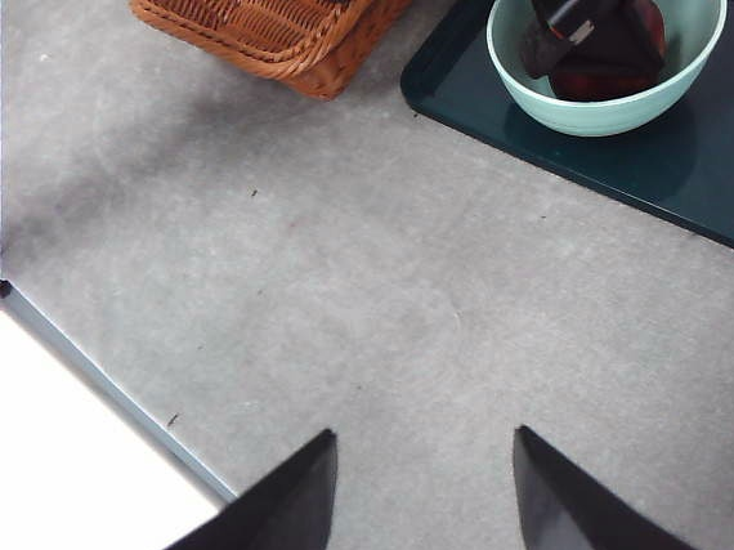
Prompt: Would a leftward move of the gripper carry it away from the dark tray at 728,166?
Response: yep

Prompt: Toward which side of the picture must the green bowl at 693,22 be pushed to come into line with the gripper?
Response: left

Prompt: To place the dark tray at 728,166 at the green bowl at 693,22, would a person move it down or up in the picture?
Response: up

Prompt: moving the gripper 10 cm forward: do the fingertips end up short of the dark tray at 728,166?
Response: yep

